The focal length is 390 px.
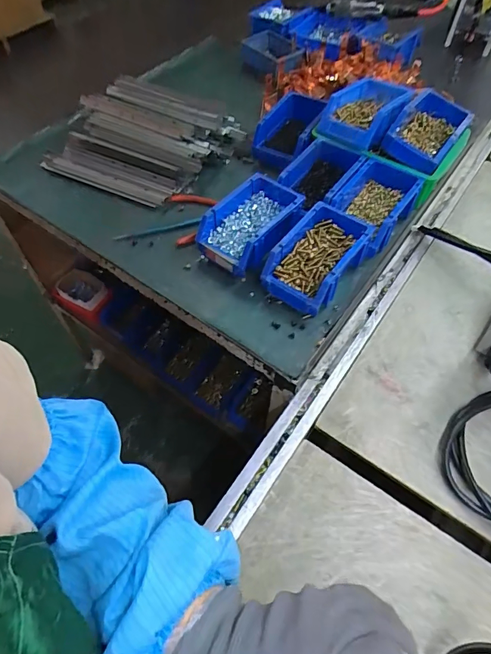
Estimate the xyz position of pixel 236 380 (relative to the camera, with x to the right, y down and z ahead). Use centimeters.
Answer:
(-2.2, 13.0, 94.9)

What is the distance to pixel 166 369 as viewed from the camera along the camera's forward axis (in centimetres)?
102.4

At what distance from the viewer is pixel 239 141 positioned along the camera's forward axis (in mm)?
799

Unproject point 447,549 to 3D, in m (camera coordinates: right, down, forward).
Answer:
(0.226, 0.249, 0.439)

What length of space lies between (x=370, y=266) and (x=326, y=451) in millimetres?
313

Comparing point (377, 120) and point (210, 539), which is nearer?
point (210, 539)

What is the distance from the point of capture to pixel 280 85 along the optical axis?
0.90 m

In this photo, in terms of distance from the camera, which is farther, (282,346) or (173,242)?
(173,242)

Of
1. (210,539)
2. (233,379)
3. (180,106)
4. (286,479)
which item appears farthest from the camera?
(233,379)

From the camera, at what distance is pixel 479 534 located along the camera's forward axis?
0.44 meters

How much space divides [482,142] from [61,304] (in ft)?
3.62

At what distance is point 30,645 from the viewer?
183 millimetres

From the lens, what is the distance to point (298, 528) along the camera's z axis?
0.45 meters

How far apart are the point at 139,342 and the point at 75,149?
1.583ft

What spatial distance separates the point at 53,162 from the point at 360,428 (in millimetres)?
759

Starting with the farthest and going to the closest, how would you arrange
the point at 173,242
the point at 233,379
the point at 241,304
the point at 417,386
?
the point at 233,379, the point at 173,242, the point at 241,304, the point at 417,386

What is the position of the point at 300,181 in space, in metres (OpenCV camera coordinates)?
(0.101, -0.265, 0.717)

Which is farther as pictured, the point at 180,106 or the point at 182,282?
the point at 180,106

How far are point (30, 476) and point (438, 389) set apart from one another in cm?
49.3

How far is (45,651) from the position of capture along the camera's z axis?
187mm

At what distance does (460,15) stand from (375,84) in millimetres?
500

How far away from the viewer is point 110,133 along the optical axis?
0.78m

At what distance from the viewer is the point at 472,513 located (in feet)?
1.48
